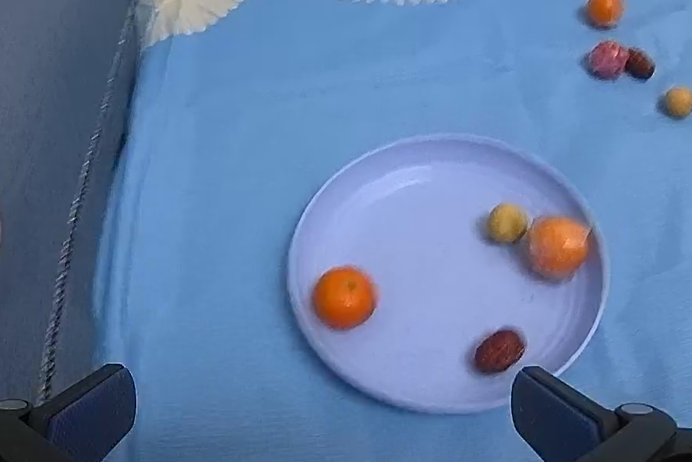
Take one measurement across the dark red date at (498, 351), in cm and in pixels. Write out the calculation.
True size ~ 3.2 cm
Edge pixels: (475, 368), (520, 336)
Size in pixels = sqrt((520 - 475)**2 + (368 - 336)**2) = 55 px
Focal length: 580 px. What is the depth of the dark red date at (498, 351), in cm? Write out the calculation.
Depth = focal length * true size / size in pixels = 580 * 3.2 / 55 = 33.7 cm
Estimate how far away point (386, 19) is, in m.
0.527
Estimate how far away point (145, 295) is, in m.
0.383
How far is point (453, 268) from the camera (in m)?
0.365
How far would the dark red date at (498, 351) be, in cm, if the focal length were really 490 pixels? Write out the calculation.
Depth = focal length * true size / size in pixels = 490 * 3.2 / 55 = 28.5 cm
